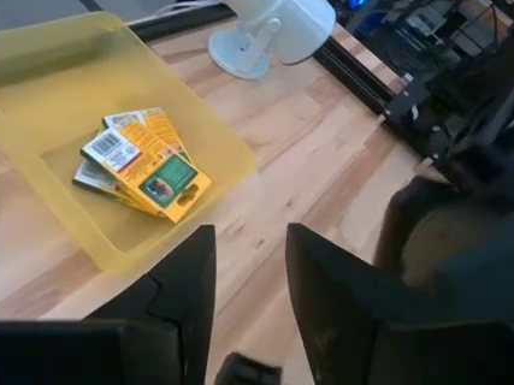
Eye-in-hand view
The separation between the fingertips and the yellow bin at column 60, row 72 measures 416mm.
